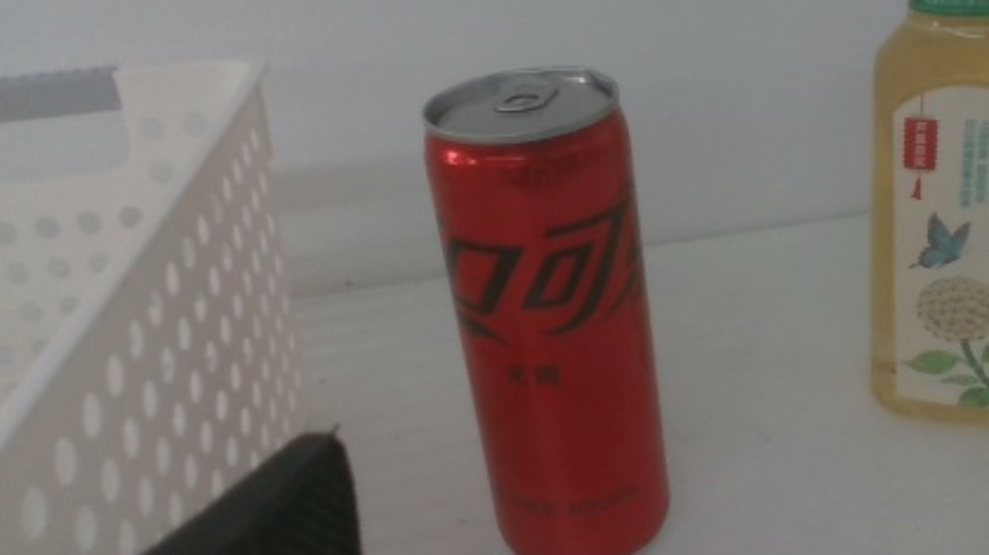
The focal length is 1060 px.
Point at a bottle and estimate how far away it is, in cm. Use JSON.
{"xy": [976, 62], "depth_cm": 32.5}
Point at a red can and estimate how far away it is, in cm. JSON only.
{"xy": [530, 149], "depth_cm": 25.8}
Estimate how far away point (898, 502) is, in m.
0.368
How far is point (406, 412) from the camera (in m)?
0.439
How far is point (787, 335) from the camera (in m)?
0.472
